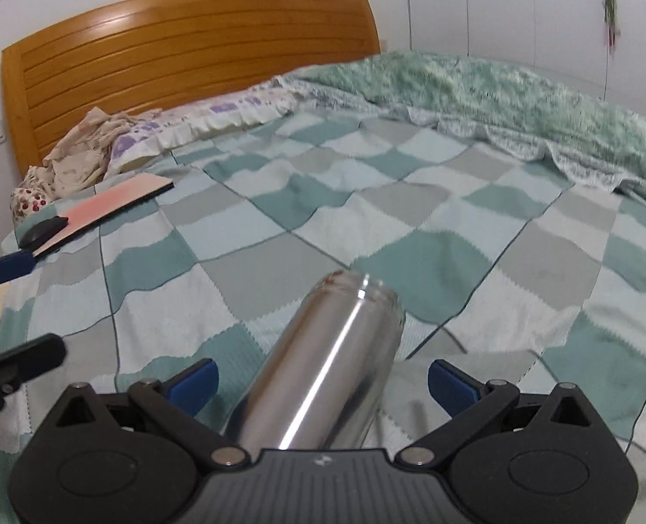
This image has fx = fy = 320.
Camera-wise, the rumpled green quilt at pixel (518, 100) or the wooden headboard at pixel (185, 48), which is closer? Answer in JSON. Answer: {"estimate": "rumpled green quilt"}
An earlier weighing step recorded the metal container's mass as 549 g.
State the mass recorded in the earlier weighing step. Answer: The recorded mass was 549 g.
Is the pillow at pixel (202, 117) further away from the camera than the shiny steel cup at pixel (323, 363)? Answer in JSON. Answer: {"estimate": true}
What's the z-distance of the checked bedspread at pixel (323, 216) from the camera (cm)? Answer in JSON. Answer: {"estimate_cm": 36.4}
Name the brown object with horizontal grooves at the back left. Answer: A wooden headboard
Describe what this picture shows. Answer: A black gripper is positioned around a shiny metal cylinder on a bed with a checked cover, with a wooden headboard and a floral quilt behind.
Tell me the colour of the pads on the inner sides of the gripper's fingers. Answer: The pads are dark blue.
